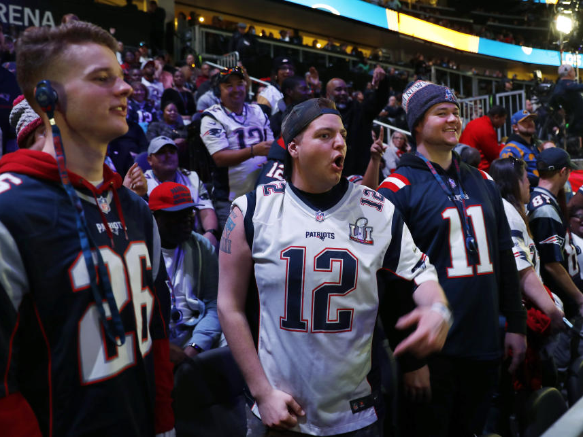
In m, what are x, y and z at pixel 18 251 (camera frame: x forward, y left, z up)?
(1.28, 0.63, -0.08)

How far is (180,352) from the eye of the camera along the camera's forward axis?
1.89m

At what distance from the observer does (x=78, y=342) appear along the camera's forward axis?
1.36m

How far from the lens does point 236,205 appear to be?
2.05 m

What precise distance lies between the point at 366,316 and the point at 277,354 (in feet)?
1.09

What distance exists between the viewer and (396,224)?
2062mm

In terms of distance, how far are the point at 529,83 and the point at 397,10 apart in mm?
6620

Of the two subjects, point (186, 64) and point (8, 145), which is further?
point (186, 64)

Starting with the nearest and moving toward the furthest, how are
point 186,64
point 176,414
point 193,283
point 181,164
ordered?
point 176,414, point 193,283, point 181,164, point 186,64

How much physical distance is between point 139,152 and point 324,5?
1688cm

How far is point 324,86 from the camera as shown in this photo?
1429 centimetres

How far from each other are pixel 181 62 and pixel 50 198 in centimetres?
1174

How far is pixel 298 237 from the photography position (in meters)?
1.94

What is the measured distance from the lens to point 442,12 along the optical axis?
2643 cm

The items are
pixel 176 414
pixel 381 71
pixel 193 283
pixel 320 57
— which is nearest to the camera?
pixel 176 414

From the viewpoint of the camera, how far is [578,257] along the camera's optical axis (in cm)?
490

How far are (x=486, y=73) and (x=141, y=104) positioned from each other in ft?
71.1

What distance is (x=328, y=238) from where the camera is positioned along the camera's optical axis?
195cm

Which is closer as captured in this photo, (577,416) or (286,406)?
(577,416)

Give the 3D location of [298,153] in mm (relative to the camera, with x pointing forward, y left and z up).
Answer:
(2114, -28, 247)

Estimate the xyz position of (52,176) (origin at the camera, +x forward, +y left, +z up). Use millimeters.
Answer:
(1407, 602, 106)

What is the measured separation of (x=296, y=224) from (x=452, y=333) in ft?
3.02

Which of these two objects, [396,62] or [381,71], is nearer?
[381,71]
